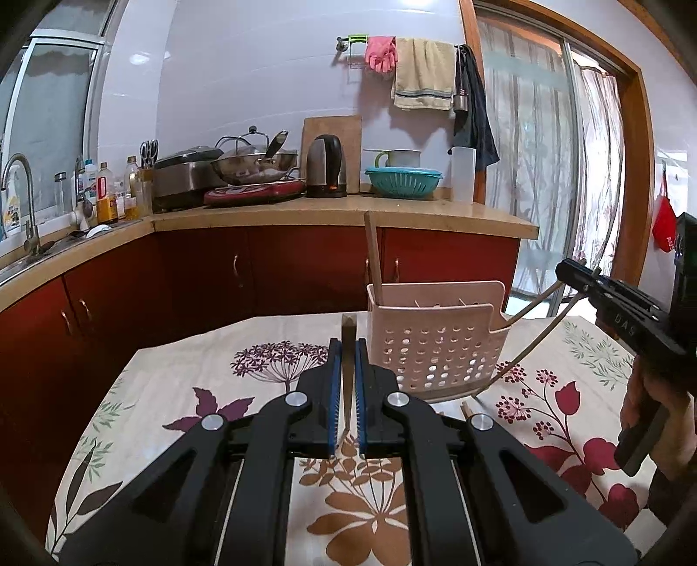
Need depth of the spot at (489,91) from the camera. 1.042 meters
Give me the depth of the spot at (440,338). 0.281 meters
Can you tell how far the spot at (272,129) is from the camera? 1.066 meters
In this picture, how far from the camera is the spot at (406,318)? 0.267 meters
